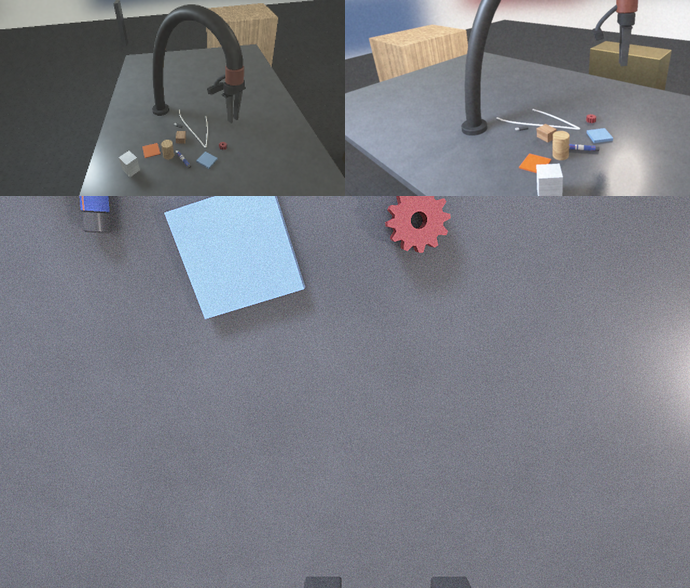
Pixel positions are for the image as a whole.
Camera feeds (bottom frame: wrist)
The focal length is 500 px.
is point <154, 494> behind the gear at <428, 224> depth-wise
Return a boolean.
true
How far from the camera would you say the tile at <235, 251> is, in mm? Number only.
288
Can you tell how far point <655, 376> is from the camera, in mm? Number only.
320
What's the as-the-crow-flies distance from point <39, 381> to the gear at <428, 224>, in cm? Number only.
26.3
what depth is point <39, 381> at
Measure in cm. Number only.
32.4
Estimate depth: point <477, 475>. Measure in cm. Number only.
34.3
